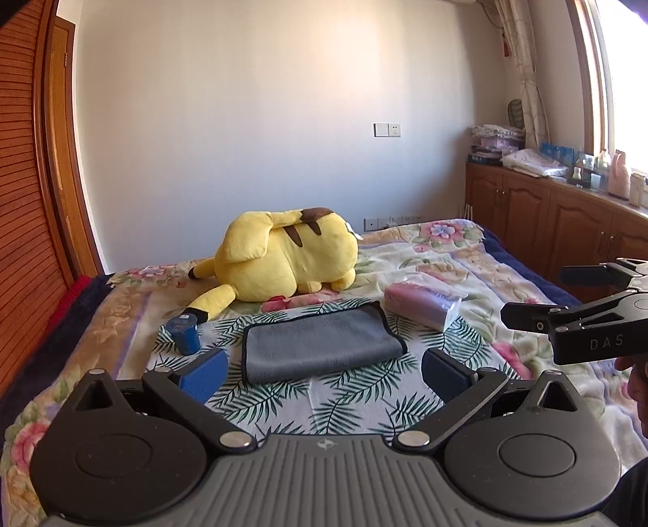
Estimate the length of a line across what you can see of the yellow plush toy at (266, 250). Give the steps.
Physical span ≈ 22.2 cm
Edges: (258, 211), (277, 296)
Apparent span = sqrt((277 - 258)^2 + (296 - 211)^2) = 87 px
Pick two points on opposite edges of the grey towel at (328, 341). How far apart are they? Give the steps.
Physical span ≈ 29.2 cm
Edges: (242, 358), (390, 330)
Apparent span = sqrt((390 - 242)^2 + (358 - 330)^2) = 151 px
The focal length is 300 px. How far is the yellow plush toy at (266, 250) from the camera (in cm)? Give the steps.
Depth = focal length * physical span / apparent span = 300 * 22.2 / 87 = 76.6 cm
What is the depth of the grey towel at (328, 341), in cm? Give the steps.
Depth = focal length * physical span / apparent span = 300 * 29.2 / 151 = 58.0 cm
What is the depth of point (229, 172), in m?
1.577
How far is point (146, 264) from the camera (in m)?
1.703
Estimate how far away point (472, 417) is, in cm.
6.7
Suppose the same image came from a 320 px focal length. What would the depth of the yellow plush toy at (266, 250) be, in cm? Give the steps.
Depth = focal length * physical span / apparent span = 320 * 22.2 / 87 = 81.7 cm
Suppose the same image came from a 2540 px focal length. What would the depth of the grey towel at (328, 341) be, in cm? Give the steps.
Depth = focal length * physical span / apparent span = 2540 * 29.2 / 151 = 491.2 cm
